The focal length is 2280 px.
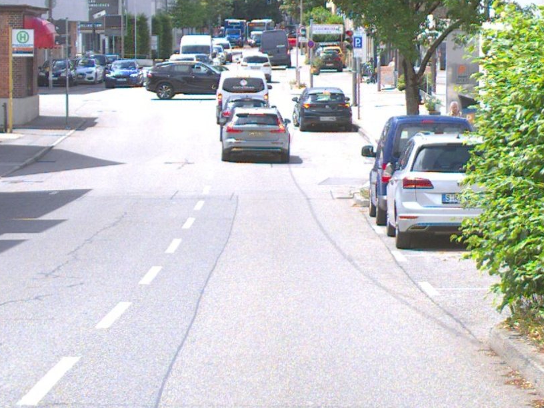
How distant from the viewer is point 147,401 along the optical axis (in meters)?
13.2

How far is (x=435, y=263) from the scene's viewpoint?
93.2 feet

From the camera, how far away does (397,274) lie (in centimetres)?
2635

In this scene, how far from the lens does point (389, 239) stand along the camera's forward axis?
3319 centimetres

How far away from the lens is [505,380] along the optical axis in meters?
14.6

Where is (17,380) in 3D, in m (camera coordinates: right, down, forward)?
(-1.60, 1.10, 14.42)

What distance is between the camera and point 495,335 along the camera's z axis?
18.1 metres

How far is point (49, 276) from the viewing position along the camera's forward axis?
24.9 m

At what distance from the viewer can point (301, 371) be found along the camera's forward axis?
1510 centimetres

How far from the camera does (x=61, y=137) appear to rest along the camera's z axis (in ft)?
236

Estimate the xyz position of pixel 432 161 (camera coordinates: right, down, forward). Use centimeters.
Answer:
(221, -58, 3144)

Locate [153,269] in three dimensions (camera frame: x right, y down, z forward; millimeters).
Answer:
(-1368, 748, 26474)
